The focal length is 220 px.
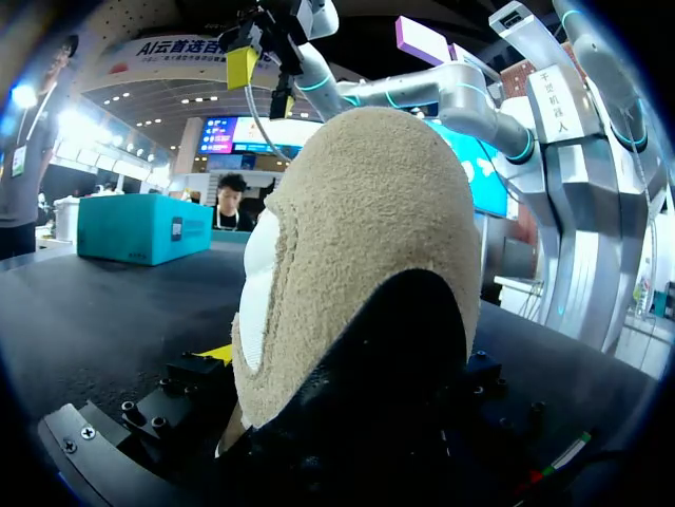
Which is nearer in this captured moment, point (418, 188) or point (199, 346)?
point (418, 188)

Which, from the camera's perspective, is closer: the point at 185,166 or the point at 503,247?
the point at 503,247

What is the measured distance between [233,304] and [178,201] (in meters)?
0.34

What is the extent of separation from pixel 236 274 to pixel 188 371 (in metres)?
0.36

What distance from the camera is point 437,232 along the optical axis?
0.188ft

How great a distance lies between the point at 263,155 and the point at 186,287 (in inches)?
255.03

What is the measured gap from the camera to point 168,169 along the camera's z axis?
4.66m

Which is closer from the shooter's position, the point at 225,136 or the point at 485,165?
the point at 485,165

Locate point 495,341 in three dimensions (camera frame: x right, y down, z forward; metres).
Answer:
(0.178, 0.093, 0.191)

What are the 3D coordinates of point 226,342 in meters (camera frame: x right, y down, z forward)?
(-0.088, 0.067, 0.154)

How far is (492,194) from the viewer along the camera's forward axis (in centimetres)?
150.4

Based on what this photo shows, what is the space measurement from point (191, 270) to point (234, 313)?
0.21 metres

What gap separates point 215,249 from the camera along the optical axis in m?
0.67

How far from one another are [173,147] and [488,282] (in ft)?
24.78

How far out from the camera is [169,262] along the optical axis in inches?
14.92

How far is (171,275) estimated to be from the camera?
0.990 feet

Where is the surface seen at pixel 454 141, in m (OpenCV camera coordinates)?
(0.953, -0.947, 1.442)

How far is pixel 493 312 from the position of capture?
298 mm

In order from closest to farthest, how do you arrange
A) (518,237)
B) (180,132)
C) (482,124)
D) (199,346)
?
1. (199,346)
2. (482,124)
3. (518,237)
4. (180,132)

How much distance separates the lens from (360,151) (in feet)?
0.19

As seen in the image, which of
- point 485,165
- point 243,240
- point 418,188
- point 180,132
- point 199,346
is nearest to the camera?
point 418,188

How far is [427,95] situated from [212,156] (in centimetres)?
628.1

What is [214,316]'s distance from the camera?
0.20 m
